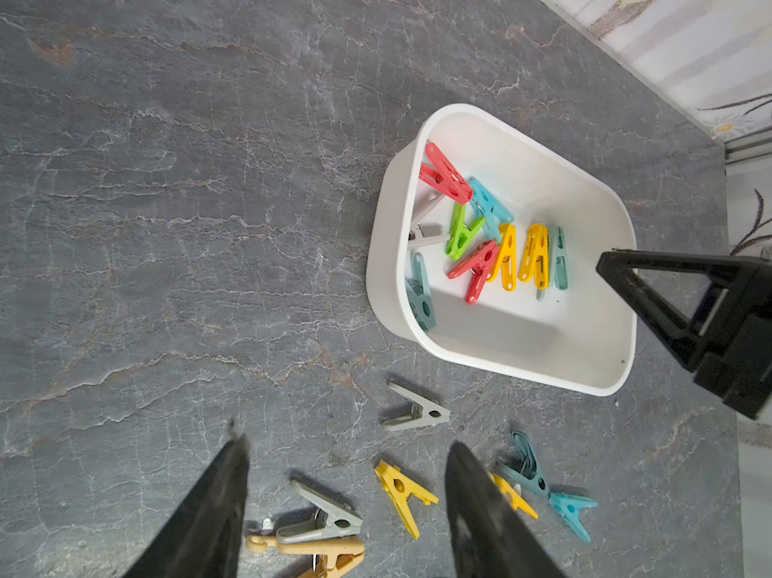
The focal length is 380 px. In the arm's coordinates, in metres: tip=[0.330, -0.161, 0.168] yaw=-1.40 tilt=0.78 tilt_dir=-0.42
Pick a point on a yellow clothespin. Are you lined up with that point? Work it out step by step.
Yellow clothespin: pixel (399, 487)
Where the gripper would land, going straight down: (220, 367)
Error right in the image ≈ 0.124 m
Error up in the image ≈ -0.084 m
Image right, in the arm's axes = (cos(yaw), sin(yaw)) = (cos(-1.40), sin(-1.40)) = (0.170, -0.985)
Image up, in the arm's axes = (-sin(yaw), cos(yaw)) = (0.985, 0.170)
Move = error right * image right + error up * image up = 0.124 * (0.170, -0.985) + (-0.084) * (0.985, 0.170) = (-0.062, -0.136) m
Target = tip + move = (0.330, -0.161) + (-0.062, -0.136) = (0.268, -0.297) m
Distance to move = sqrt((-0.062)^2 + (-0.136)^2) = 0.149 m
Lined up (within 0.02 m)? 0.149 >= 0.02, so no
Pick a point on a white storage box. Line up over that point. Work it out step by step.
White storage box: pixel (562, 341)
Where the gripper would land, going straight down: (220, 367)
Error right in the image ≈ 0.305 m
Error up in the image ≈ 0.002 m
Image right, in the arm's axes = (cos(yaw), sin(yaw)) = (cos(-1.40), sin(-1.40)) = (0.170, -0.985)
Image up, in the arm's axes = (-sin(yaw), cos(yaw)) = (0.985, 0.170)
Move = error right * image right + error up * image up = 0.305 * (0.170, -0.985) + 0.002 * (0.985, 0.170) = (0.054, -0.300) m
Target = tip + move = (0.330, -0.161) + (0.054, -0.300) = (0.384, -0.461) m
Distance to move = sqrt(0.054^2 + (-0.300)^2) = 0.305 m
Lined up before the move (within 0.02 m)? 0.305 >= 0.02, so no
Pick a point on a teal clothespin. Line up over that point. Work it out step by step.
Teal clothespin: pixel (419, 292)
Where the gripper would land, going straight down: (220, 367)
Error right in the image ≈ 0.145 m
Error up in the image ≈ 0.044 m
Image right, in the arm's axes = (cos(yaw), sin(yaw)) = (cos(-1.40), sin(-1.40)) = (0.170, -0.985)
Image up, in the arm's axes = (-sin(yaw), cos(yaw)) = (0.985, 0.170)
Move = error right * image right + error up * image up = 0.145 * (0.170, -0.985) + 0.044 * (0.985, 0.170) = (0.068, -0.135) m
Target = tip + move = (0.330, -0.161) + (0.068, -0.135) = (0.398, -0.296) m
Distance to move = sqrt(0.068^2 + (-0.135)^2) = 0.151 m
Lined up before the move (within 0.02 m)? 0.151 >= 0.02, so no
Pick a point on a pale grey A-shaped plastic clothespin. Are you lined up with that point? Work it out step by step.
Pale grey A-shaped plastic clothespin: pixel (335, 522)
Where the gripper would land, going straight down: (220, 367)
Error right in the image ≈ 0.076 m
Error up in the image ≈ -0.096 m
Image right, in the arm's axes = (cos(yaw), sin(yaw)) = (cos(-1.40), sin(-1.40)) = (0.170, -0.985)
Image up, in the arm's axes = (-sin(yaw), cos(yaw)) = (0.985, 0.170)
Move = error right * image right + error up * image up = 0.076 * (0.170, -0.985) + (-0.096) * (0.985, 0.170) = (-0.082, -0.091) m
Target = tip + move = (0.330, -0.161) + (-0.082, -0.091) = (0.248, -0.252) m
Distance to move = sqrt((-0.082)^2 + (-0.091)^2) = 0.122 m
Lined up (within 0.02 m)? 0.122 >= 0.02, so no
